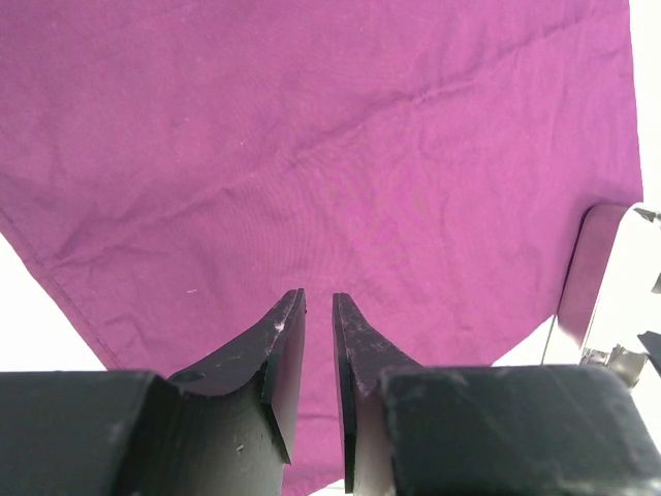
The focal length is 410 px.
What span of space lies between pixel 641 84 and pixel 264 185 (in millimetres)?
459

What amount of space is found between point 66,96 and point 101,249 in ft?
0.320

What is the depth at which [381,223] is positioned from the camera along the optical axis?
358mm

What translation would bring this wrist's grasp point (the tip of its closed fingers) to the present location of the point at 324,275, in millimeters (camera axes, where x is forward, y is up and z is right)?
(196, -2, -1)

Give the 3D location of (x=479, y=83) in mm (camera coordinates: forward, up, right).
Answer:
(369, 157, 134)

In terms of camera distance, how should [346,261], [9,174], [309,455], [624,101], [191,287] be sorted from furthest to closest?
[624,101]
[309,455]
[346,261]
[191,287]
[9,174]

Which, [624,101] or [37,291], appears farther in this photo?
[624,101]

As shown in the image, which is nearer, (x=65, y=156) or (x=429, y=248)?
(x=65, y=156)

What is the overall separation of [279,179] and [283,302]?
0.659 feet

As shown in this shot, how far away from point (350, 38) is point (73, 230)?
243 mm

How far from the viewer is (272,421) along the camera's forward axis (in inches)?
3.18

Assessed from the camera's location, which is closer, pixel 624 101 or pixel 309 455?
pixel 309 455

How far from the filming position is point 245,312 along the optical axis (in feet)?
1.063

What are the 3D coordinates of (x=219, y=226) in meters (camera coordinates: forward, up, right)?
(0.301, 0.020, -0.085)

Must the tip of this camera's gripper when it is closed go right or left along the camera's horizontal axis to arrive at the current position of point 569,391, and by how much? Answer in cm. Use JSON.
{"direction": "right", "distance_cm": 2.5}

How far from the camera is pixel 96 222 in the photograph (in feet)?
0.877

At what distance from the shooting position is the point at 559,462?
2.9cm

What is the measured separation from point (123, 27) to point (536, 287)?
459 mm

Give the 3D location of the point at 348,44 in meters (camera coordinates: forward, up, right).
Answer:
(0.311, 0.162, 0.012)

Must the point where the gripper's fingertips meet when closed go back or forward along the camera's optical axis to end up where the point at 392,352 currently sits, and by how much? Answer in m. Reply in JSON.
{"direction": "back", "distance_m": 0.062}

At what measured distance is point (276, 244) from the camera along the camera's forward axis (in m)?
0.322

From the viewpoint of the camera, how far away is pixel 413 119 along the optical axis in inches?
13.71

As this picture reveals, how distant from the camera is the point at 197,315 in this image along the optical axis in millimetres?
309

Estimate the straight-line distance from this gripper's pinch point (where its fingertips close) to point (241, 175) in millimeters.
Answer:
179

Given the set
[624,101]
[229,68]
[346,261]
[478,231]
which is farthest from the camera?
[624,101]

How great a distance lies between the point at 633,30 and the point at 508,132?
0.661 ft

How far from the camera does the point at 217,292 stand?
311mm
